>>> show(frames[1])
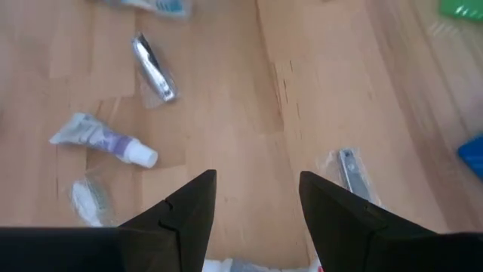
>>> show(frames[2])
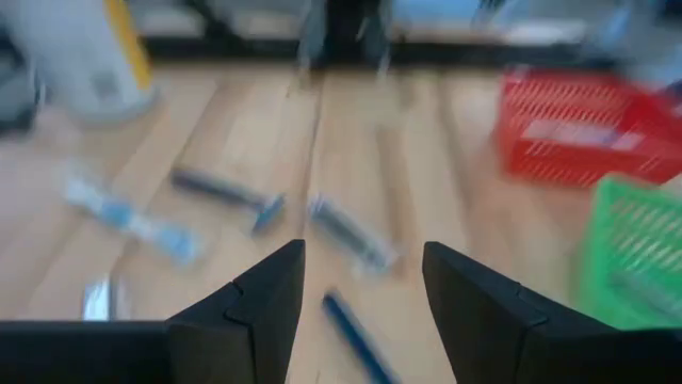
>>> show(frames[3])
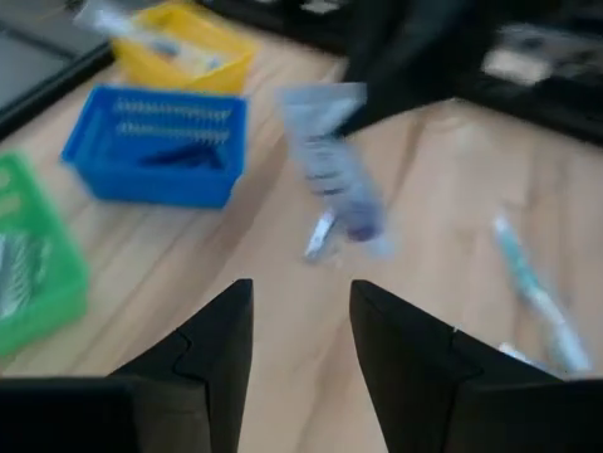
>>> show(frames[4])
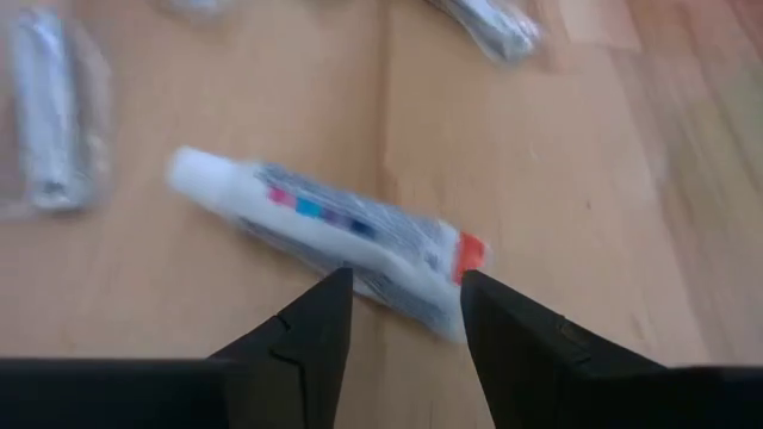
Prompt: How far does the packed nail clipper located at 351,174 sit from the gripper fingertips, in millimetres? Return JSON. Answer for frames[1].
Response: {"result_mm": 124}

